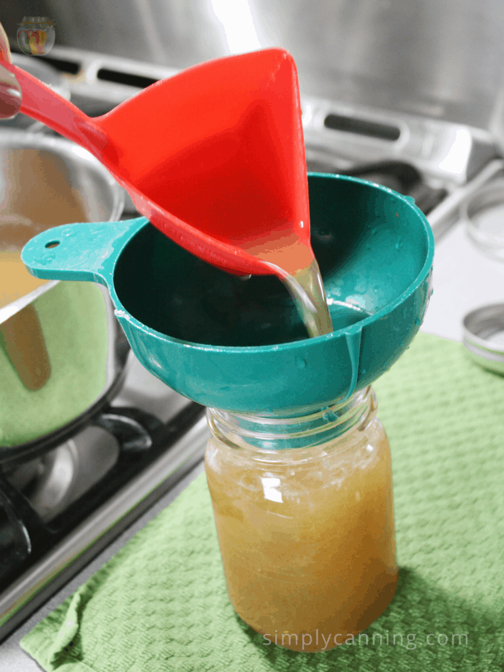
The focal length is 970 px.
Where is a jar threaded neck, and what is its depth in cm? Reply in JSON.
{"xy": [296, 425], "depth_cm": 39.3}
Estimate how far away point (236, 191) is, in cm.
43.3
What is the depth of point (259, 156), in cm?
42.7
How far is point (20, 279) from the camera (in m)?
0.581
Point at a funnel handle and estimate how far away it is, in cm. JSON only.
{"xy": [80, 251], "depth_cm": 40.5}
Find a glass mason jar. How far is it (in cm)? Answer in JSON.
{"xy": [304, 521], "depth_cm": 41.7}
